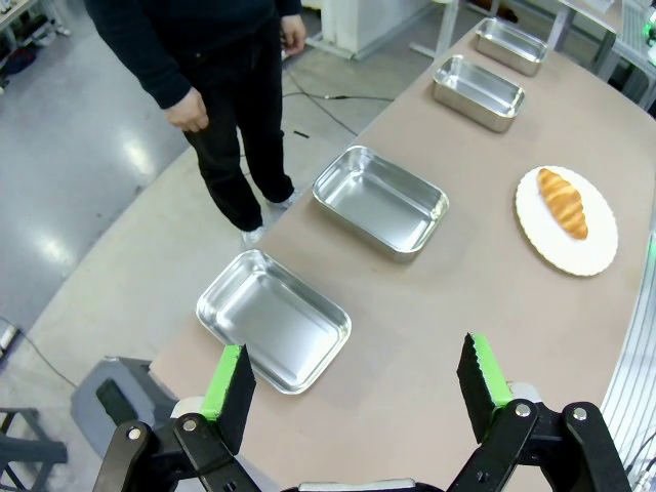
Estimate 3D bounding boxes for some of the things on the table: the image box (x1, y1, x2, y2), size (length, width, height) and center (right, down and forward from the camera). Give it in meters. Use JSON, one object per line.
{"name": "silver metal tray", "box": [197, 250, 352, 395], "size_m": [0.182, 0.132, 0.050], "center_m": [-0.074, 0.101, 0.489]}
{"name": "silver metal tray", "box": [314, 146, 449, 262], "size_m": [0.185, 0.138, 0.051], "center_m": [0.075, -0.064, 0.566]}

